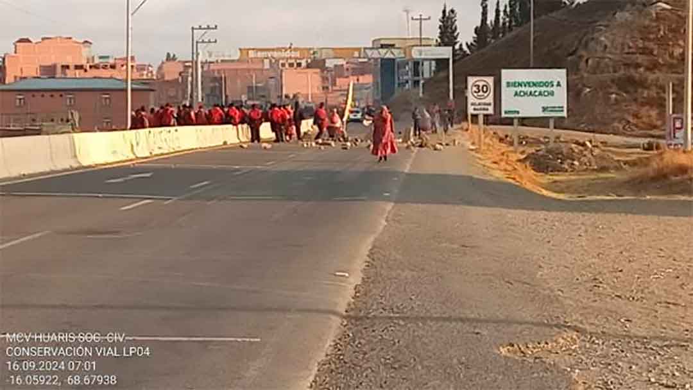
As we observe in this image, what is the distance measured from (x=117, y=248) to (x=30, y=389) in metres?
6.92

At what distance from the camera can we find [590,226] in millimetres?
19406

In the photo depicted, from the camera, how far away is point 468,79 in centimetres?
5216

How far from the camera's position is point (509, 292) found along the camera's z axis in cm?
1161

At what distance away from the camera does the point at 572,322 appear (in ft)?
33.0

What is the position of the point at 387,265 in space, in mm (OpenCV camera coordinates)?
(460, 794, 13352)

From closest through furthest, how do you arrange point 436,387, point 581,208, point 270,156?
point 436,387, point 581,208, point 270,156

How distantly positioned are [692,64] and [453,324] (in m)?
30.1

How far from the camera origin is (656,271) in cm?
1398

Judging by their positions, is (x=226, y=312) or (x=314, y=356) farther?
(x=226, y=312)

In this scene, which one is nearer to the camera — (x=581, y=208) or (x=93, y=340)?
(x=93, y=340)

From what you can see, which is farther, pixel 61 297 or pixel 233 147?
pixel 233 147

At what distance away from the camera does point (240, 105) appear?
2566 inches

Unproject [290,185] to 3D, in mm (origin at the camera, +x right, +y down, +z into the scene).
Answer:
(-1203, -202, 25625)

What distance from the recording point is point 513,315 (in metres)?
10.2

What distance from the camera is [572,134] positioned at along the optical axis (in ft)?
248

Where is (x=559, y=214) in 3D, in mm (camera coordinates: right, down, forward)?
(3917, 359, 21703)

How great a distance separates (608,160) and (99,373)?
4064 centimetres

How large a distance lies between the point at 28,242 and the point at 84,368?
719 centimetres

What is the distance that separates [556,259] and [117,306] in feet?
20.9

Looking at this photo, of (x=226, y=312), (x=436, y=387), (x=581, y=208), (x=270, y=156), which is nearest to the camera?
(x=436, y=387)

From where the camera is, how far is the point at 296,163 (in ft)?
116

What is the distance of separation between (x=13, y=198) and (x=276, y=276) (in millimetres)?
10486
